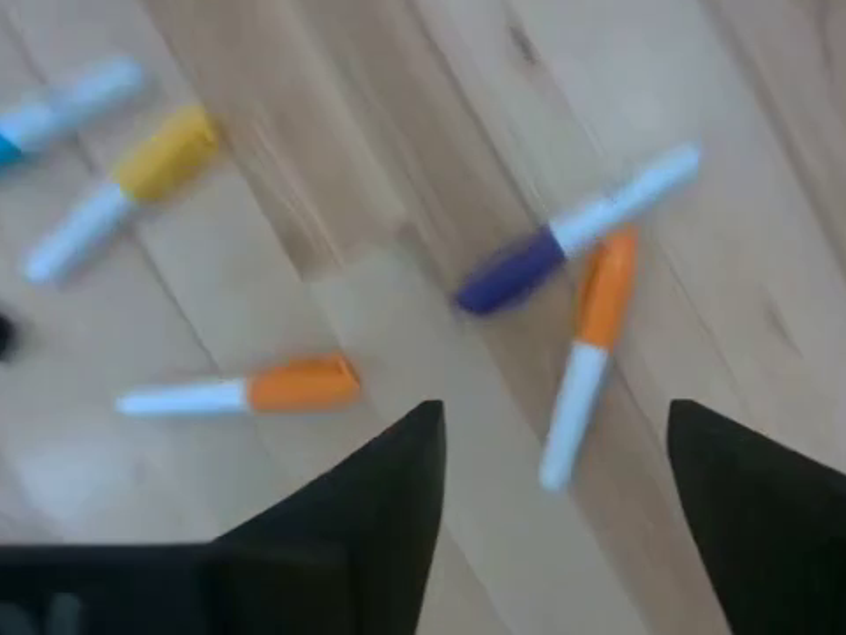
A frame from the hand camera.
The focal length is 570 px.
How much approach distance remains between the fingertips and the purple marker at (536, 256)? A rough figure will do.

8 centimetres

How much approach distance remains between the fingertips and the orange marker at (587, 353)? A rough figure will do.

7 centimetres

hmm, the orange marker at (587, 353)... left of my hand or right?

Right

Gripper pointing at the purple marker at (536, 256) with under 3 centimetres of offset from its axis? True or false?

True

